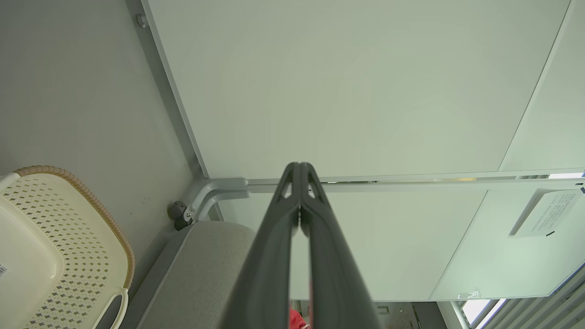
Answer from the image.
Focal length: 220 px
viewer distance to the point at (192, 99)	743 mm
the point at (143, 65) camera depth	679 mm
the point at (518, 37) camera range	581 mm
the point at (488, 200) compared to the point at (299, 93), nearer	the point at (299, 93)
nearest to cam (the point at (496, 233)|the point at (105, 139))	the point at (105, 139)
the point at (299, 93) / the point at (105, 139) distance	544 mm
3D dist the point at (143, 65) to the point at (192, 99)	172 mm
